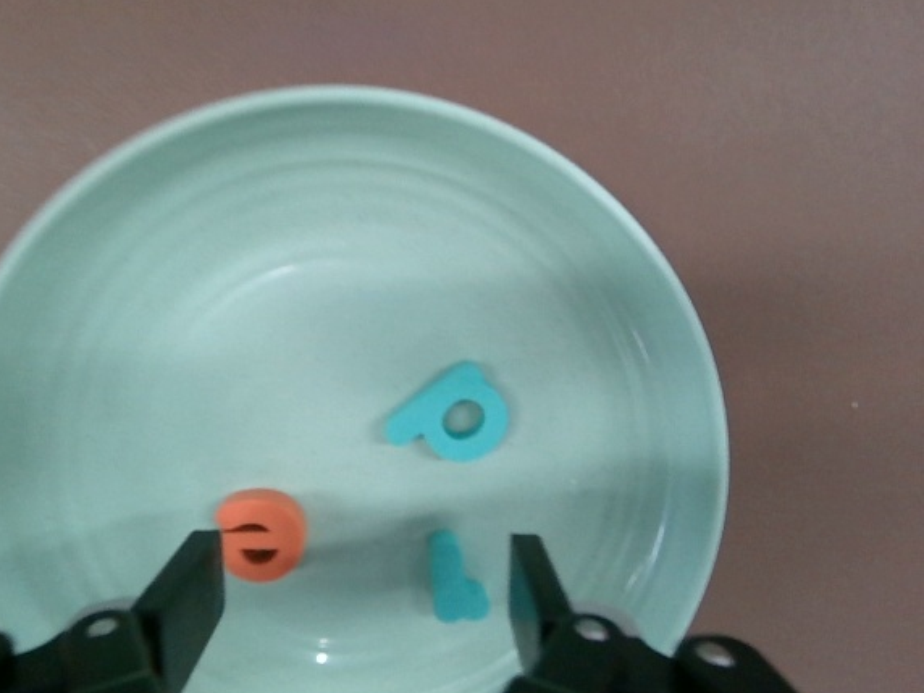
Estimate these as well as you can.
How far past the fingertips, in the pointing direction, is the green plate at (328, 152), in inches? 0.4 in
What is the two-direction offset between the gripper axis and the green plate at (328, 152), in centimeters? Left: 1.0 cm, up: 10.6 cm
